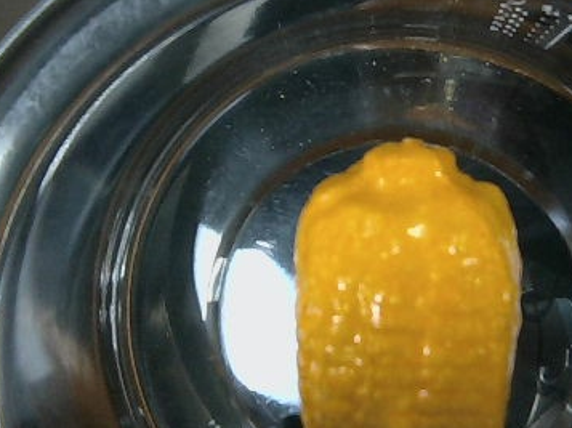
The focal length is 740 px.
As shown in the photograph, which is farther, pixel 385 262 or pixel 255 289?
pixel 255 289

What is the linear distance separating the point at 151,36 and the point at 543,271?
0.151 m

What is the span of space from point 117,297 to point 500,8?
146 millimetres

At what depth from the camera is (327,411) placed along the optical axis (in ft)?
0.449

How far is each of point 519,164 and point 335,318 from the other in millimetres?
131

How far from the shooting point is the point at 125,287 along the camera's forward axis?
24.4 centimetres

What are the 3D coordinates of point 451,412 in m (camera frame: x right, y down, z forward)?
(0.029, 0.035, 0.131)

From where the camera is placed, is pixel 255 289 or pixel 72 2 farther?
pixel 255 289

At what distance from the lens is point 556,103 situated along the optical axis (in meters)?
0.219

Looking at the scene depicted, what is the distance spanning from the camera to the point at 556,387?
25.0 centimetres

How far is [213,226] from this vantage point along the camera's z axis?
0.849 ft

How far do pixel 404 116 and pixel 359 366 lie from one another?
132 mm

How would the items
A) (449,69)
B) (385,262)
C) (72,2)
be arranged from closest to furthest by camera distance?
(385,262)
(72,2)
(449,69)

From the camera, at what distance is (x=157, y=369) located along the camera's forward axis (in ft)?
0.845

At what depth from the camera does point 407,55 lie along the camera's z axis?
8.87 inches

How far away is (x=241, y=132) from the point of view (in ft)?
0.801

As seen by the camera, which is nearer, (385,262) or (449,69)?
(385,262)

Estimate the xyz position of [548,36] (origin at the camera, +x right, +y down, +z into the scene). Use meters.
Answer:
(0.069, -0.047, 0.188)

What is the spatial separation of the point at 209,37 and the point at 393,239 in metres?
0.087

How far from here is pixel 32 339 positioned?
0.210 meters

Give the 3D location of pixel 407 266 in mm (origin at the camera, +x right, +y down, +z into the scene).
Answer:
(21, 9, 130)

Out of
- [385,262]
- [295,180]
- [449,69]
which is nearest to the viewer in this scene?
[385,262]

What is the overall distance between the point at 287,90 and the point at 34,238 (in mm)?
89
